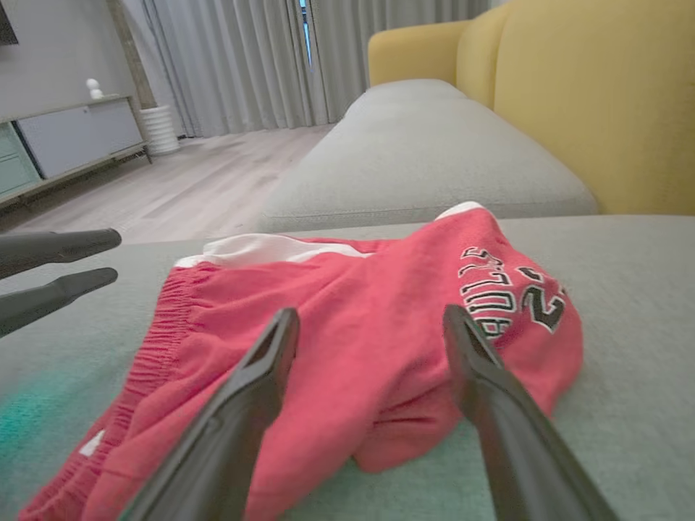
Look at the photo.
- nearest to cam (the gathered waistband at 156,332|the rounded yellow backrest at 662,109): The gathered waistband
